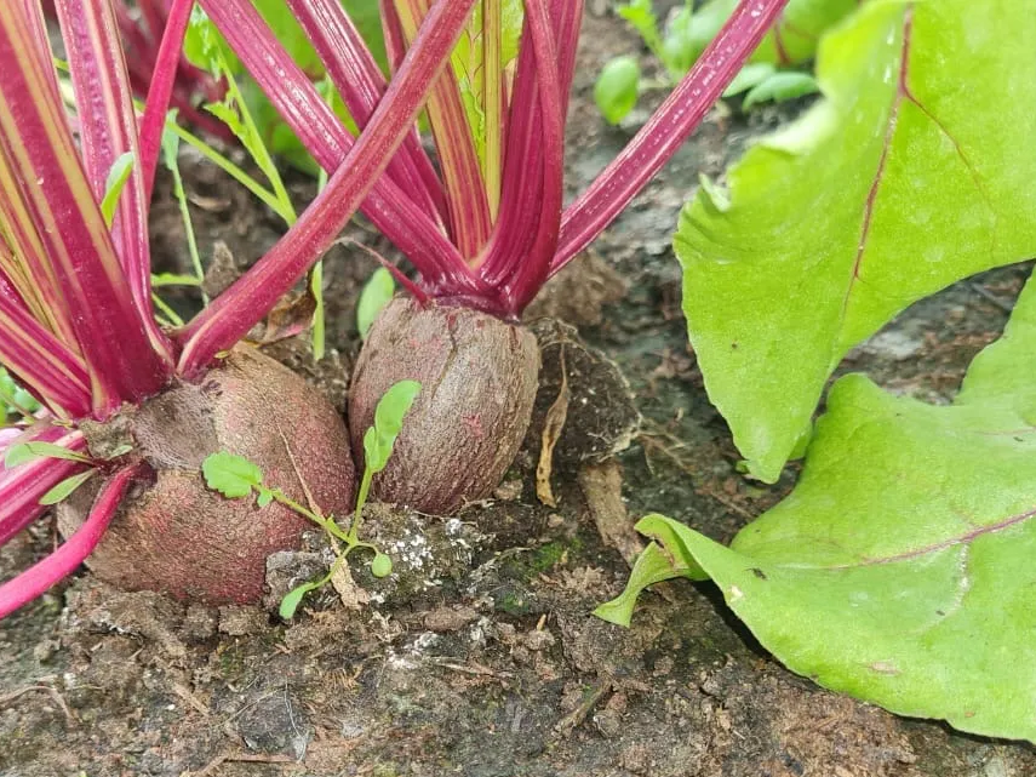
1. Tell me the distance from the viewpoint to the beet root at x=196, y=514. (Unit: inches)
13.5 in
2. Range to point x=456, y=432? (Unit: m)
0.364 m
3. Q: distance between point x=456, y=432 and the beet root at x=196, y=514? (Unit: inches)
2.6 in
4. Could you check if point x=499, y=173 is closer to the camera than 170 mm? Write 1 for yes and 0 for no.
0
